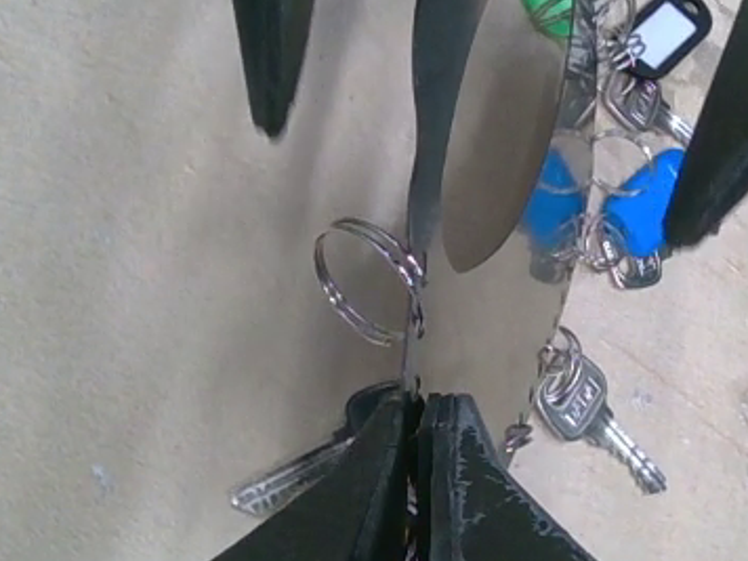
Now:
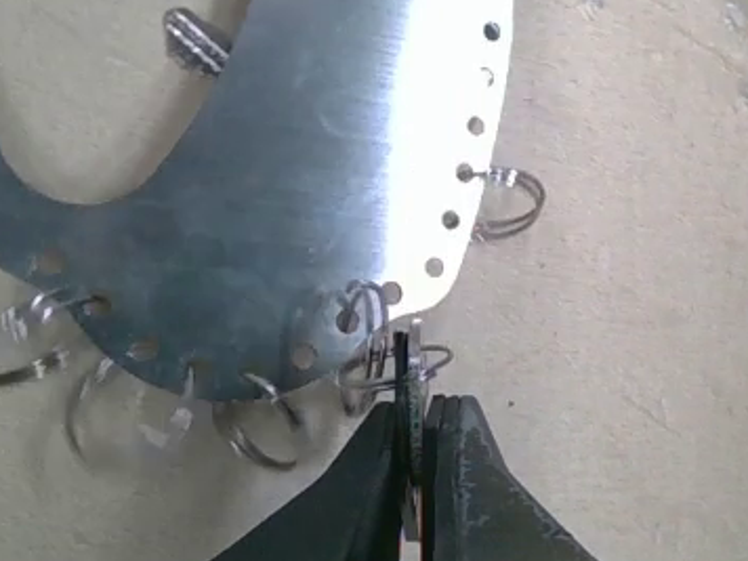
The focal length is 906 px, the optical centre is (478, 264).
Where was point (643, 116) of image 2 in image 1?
[674, 486]
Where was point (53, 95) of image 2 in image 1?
[270, 436]
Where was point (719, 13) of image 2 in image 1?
[735, 411]
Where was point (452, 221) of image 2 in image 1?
hidden
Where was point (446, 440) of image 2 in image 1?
on the gripper
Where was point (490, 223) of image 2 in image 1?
out of view
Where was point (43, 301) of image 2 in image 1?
out of view
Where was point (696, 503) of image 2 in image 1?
out of view
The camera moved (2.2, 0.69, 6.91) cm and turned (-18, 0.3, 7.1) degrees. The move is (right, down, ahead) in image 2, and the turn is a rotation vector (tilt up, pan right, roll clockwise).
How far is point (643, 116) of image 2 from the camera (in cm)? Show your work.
Same point in image 1: (674, 486)
Lens distortion: small
Without the rotation = (674, 486) rotated by (18, -0.3, -7.1) degrees = (673, 173)
Shift in y = 173 - 116 = 57 px
Pixels from centre = 173 - 264 = -91 px
Depth = (focal length * move down - pixels from centre * move ahead) / shift = (906 * 0.69 - (-91) * 6.91) / 57 = (625.14 - (-628.81)) / 57 = 1253.95 / 57 = 22.0 cm
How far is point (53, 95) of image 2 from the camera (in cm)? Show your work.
Same point in image 1: (270, 436)
Lens distortion: small
Without the rotation = (270, 436) rotated by (18, -0.3, -7.1) degrees = (273, 174)
Shift in x = 273 - 53 = 220 px
Pixels from centre = 273 - 478 = -205 px
Depth = (focal length * move right - pixels from centre * move ahead) / shift = (906 * 2.2 - (-205) * 6.91) / 220 = (1993.2 - (-1416.55)) / 220 = 3409.75 / 220 = 15.5 cm
